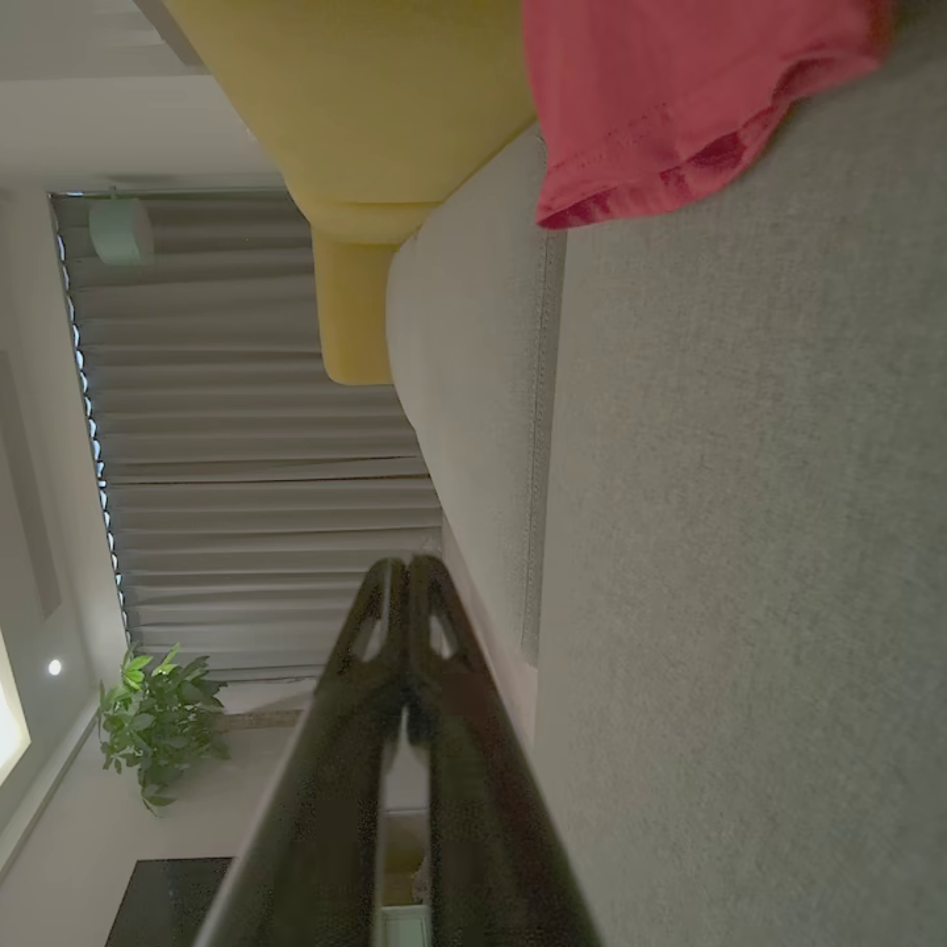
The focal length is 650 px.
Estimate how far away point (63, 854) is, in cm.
297.9
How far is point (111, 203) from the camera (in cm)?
284.2
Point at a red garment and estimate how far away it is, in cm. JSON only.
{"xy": [666, 76], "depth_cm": 17.2}
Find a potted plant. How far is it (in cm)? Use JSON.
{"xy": [163, 708], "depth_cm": 341.5}
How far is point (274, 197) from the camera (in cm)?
335.8
